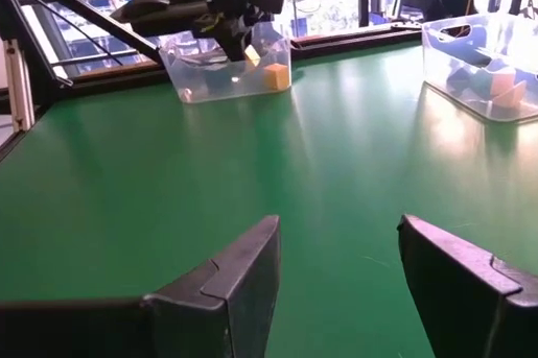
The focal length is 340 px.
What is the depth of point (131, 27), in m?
0.93
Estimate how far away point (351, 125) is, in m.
0.44
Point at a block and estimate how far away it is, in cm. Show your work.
Position in the image: (277, 71)
Edge pixels: (277, 64), (277, 90)
Size in the image = 90 - 64 = 26 px
Physical size: about 4.1 cm
Depth = focal length * physical size / size in the image = 340 * 4.1 / 26 = 53.6 cm
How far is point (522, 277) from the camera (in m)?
0.07
